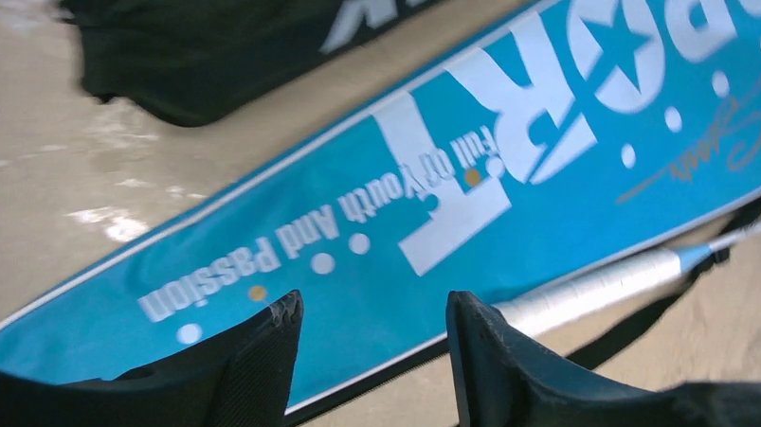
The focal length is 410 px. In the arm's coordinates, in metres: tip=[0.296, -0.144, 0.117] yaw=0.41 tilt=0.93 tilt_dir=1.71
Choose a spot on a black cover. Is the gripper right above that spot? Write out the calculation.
Black cover: pixel (190, 57)
Going straight down, the gripper lands at: (336, 282)
Gap right in the picture ≈ -0.079 m
Gap up in the picture ≈ 0.121 m
Picture right, in the arm's axes = (cos(yaw), sin(yaw)) = (cos(0.41), sin(0.41)) = (0.917, 0.399)
Picture up, in the arm's axes = (-sin(yaw), cos(yaw)) = (-0.399, 0.917)
Move = gap right × picture right + gap up × picture up = -0.079 × (0.917, 0.399) + 0.121 × (-0.399, 0.917) = (-0.121, 0.079) m
New position = tip + move = (0.296, -0.144) + (-0.121, 0.079) = (0.175, -0.065) m
Length of the move = √((-0.121)² + 0.079²) = 0.145 m
Lined up (within 0.02 m)? 0.145 ≥ 0.02, so no
